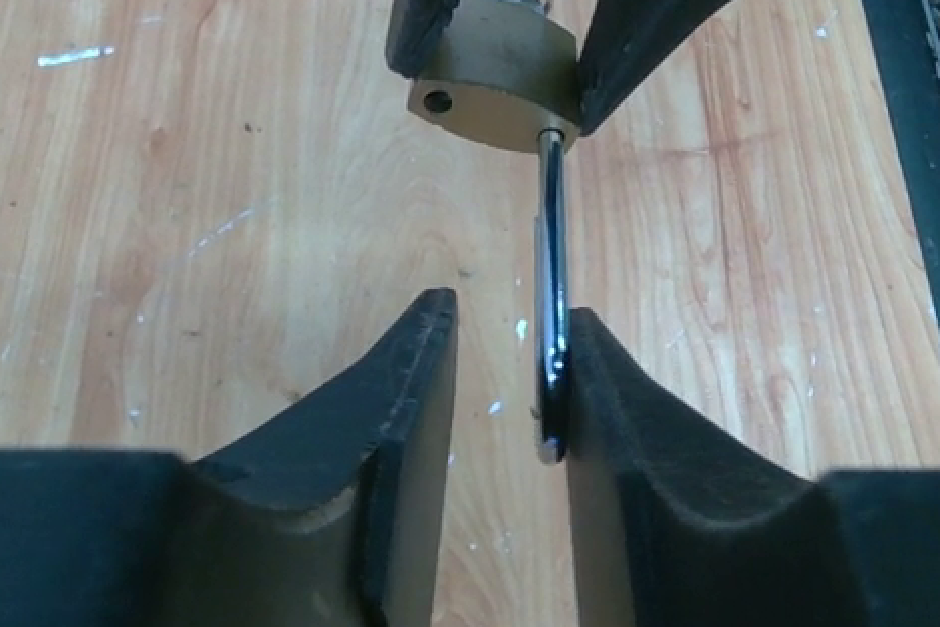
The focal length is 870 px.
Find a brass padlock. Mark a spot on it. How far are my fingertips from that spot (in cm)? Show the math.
Where the fingertips would meet: pixel (507, 320), depth ~ 14.9 cm
Brass padlock: pixel (493, 91), depth ~ 14.4 cm
Forward = object depth - fingertip depth = 14.4 - 14.9 = -0.5 cm
Right of the fingertips ~ -0.2 cm
Down from the fingertips ~ -3.8 cm
Total distance = sqrt(forward**2 + right**2 + down**2) = sqrt((-0.5)**2 + (-0.2)**2 + (-3.8)**2) = 3.8 cm
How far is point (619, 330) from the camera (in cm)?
27.8
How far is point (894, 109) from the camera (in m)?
0.332
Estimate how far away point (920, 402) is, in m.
0.273
